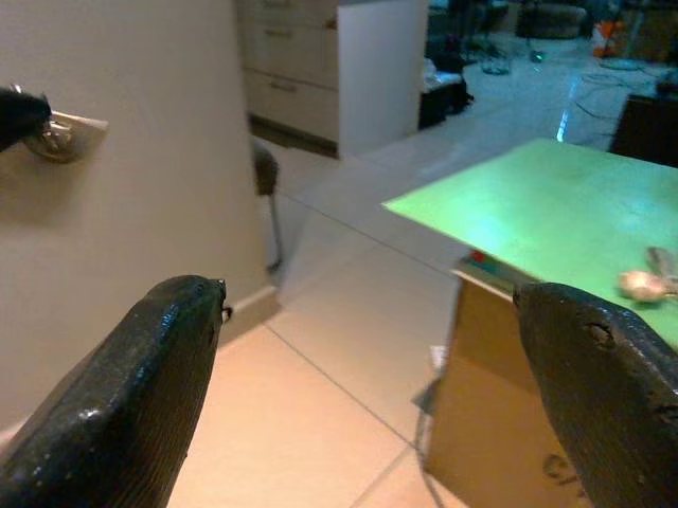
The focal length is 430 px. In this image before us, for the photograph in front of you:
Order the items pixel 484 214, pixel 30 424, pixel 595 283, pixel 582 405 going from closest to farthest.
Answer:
pixel 30 424 → pixel 582 405 → pixel 595 283 → pixel 484 214

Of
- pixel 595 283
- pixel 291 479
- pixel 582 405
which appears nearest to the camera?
pixel 582 405

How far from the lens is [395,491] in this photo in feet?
2.666

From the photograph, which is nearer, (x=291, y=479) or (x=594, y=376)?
(x=594, y=376)

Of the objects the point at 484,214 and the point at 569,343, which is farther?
the point at 484,214

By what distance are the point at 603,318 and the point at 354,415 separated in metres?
0.919

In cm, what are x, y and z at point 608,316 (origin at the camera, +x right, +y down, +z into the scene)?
(4.6, 1.1, 7.3)

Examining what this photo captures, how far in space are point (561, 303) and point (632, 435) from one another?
0.026 m

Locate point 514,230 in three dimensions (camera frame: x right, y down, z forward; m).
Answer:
(0.213, -0.028, 0.523)

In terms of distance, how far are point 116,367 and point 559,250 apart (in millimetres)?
513

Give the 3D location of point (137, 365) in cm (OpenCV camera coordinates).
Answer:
(-3.0, 1.6, 6.2)

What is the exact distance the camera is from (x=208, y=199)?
0.917m

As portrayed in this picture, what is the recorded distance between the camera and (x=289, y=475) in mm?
830

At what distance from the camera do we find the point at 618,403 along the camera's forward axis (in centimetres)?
6.6

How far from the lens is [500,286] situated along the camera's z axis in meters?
0.479

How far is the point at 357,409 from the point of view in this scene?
936 mm

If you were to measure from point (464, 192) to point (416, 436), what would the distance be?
1.797 ft

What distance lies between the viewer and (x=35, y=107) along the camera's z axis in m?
0.190

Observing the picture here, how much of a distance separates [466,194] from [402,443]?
0.552m

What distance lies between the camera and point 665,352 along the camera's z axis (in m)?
0.065

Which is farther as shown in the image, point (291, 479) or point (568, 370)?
point (291, 479)

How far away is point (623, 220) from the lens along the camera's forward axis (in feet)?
1.783

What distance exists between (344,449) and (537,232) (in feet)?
1.967
